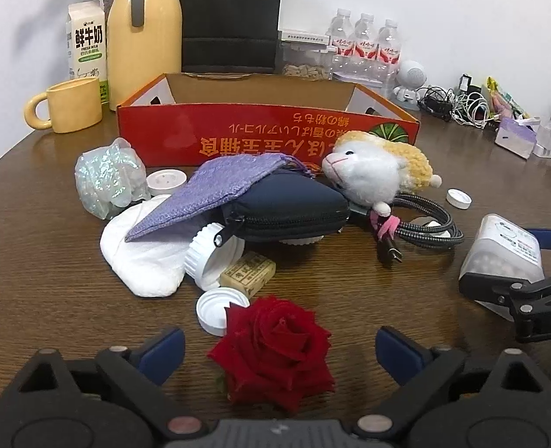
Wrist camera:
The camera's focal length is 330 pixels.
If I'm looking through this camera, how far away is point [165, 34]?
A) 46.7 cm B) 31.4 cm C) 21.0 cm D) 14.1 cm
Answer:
A
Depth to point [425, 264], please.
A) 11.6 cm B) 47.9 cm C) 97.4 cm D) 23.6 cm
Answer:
D
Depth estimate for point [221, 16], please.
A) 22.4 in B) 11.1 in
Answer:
A
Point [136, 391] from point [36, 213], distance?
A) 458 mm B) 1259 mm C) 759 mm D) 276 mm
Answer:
D
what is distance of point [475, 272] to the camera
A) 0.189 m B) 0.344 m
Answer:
A
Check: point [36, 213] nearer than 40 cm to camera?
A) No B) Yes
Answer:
B
